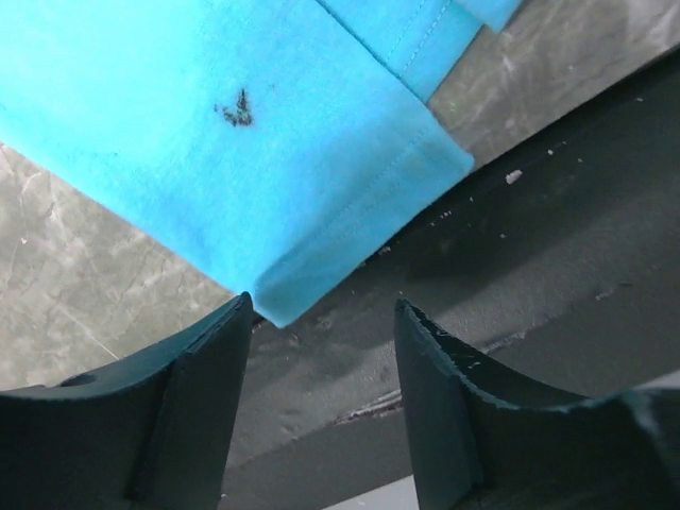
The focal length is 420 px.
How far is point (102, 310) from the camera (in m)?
0.185
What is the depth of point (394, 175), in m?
0.142
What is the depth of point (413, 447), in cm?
11.2
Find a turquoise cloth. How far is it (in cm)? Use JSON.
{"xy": [237, 126], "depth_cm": 13.9}
